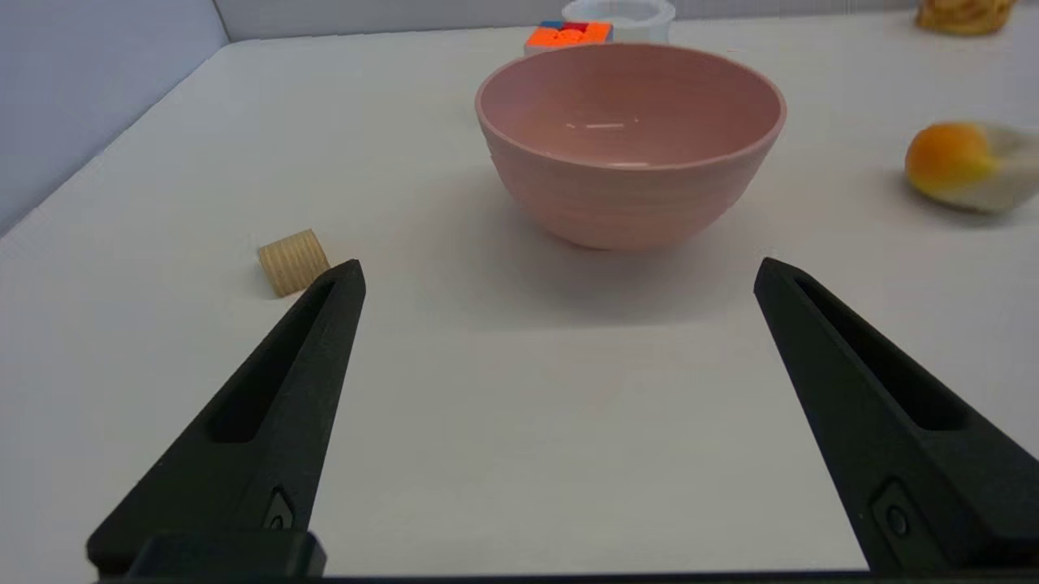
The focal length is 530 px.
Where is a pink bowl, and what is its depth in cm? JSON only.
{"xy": [633, 128], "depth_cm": 32.1}
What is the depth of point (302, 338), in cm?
9.5
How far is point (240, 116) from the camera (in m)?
0.432
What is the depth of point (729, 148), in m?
0.282
